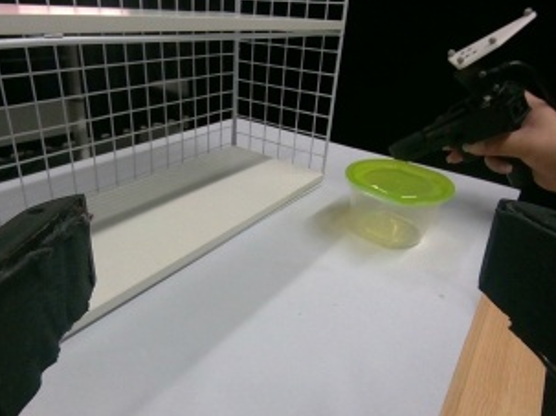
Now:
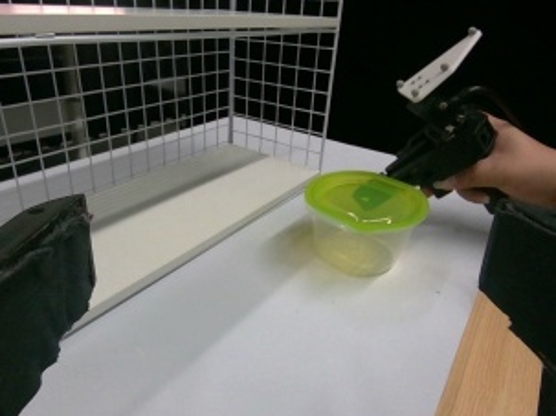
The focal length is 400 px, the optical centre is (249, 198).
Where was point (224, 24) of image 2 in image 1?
[229, 26]
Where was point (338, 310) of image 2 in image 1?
[341, 312]
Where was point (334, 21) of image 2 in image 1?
[339, 24]
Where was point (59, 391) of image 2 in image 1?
[62, 391]
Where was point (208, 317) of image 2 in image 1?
[211, 318]
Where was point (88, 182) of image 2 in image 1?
[92, 182]
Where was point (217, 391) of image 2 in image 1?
[220, 392]
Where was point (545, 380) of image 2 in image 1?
[548, 382]
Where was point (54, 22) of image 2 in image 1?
[61, 23]
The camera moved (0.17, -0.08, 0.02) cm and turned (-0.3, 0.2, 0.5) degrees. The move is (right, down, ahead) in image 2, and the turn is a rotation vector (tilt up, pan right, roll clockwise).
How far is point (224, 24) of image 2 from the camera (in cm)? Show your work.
In image 1: (229, 26)
Lens distortion: small
Without the rotation = (229, 26) rotated by (0.3, -0.2, -0.5) degrees = (226, 24)
Disparity in x = 226 - 224 = 2 px, too small to triangulate
Depth by eye ≈ 30.0 cm
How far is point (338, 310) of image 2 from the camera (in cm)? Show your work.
In image 1: (341, 312)
Lens distortion: small
Without the rotation = (341, 312) rotated by (0.3, -0.2, -0.5) degrees = (340, 309)
Disparity in x = 340 - 338 = 2 px, too small to triangulate
Depth by eye ≈ 30.9 cm
